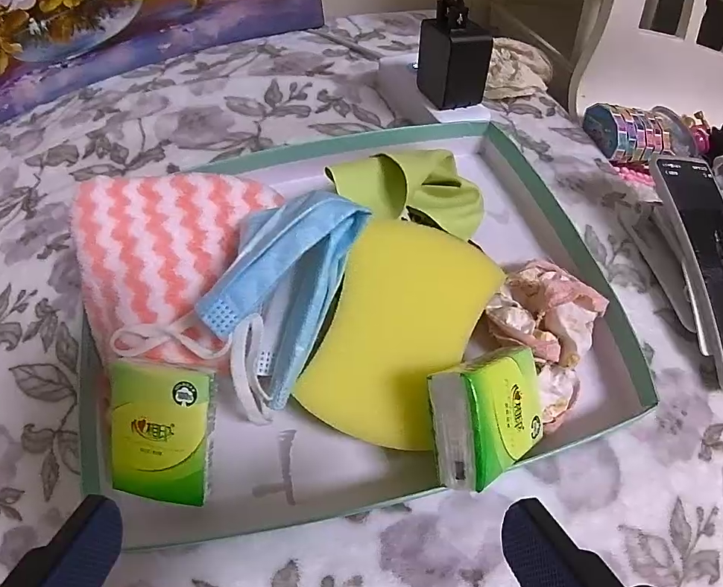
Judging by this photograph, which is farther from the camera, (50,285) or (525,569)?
(50,285)

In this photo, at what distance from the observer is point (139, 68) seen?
44.7 centimetres

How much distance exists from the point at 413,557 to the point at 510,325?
0.122 m

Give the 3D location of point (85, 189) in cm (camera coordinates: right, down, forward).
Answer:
(-13.9, -5.9, 20.1)

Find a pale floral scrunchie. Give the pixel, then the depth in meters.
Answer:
(546, 310), 0.217 meters

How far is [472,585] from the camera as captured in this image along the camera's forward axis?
17.5 centimetres

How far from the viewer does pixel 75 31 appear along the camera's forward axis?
387 mm

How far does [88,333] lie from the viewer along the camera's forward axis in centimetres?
23.9

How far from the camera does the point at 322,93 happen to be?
384 millimetres

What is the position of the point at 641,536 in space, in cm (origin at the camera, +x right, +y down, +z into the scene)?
(15.5, 11.9, 18.5)

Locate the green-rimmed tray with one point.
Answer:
[521,215]

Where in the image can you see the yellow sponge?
(405, 325)

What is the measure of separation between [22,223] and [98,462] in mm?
241

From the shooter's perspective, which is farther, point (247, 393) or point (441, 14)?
point (441, 14)

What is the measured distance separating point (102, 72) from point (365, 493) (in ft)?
1.735

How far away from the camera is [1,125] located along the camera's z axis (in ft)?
1.376

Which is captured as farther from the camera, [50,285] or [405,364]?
[50,285]

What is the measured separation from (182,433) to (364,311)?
0.308 feet

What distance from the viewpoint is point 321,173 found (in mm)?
319

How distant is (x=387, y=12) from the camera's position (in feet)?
1.718
